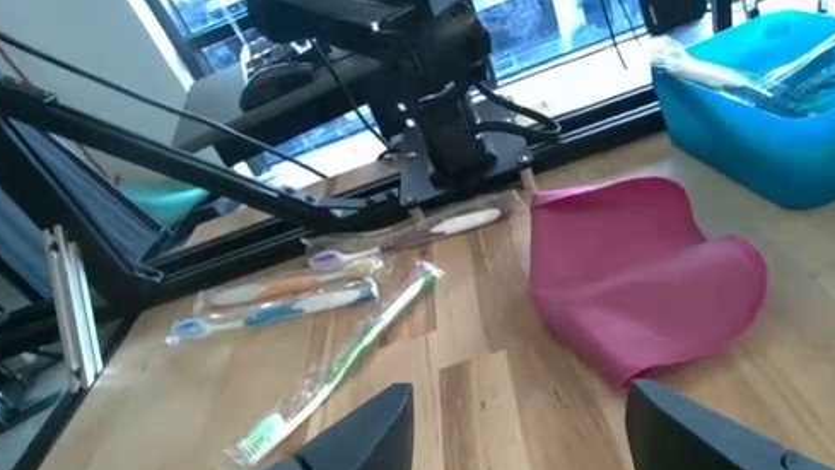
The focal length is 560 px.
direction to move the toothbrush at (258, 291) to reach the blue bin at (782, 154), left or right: right
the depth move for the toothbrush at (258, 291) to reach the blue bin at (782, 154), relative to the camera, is closer
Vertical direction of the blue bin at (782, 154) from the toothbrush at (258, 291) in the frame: up
